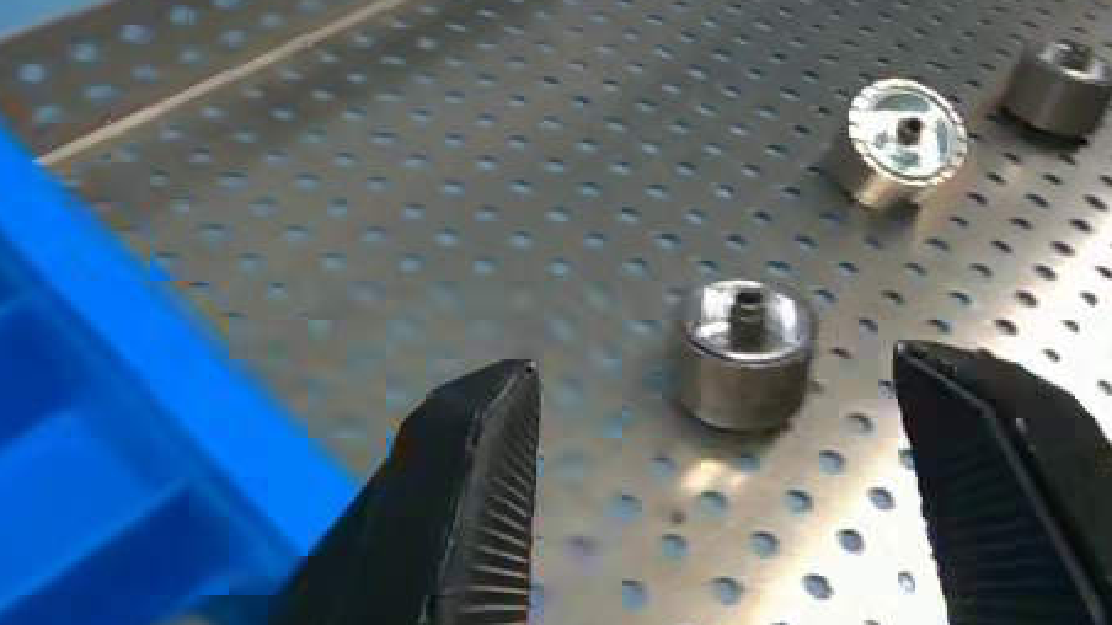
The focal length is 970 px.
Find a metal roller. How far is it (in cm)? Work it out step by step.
Location: (1061, 87)
Endpoints: (1016, 64), (1106, 109)
Size in pixels = sqrt((1106 - 1016)^2 + (109 - 64)^2) = 101 px
Real size ≈ 3.7 cm
Depth = focal length * real size / size in pixels = 970 * 3.7 / 101 = 35.5 cm
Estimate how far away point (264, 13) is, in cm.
33.2
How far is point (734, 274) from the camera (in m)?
0.289
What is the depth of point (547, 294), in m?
0.275
